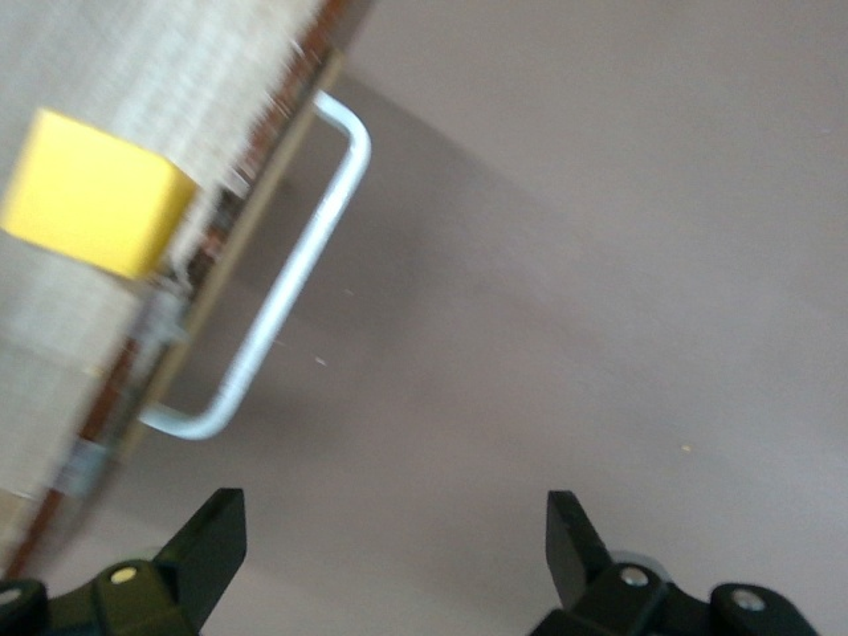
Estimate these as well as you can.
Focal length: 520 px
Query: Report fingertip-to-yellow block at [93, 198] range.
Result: ~16.2cm
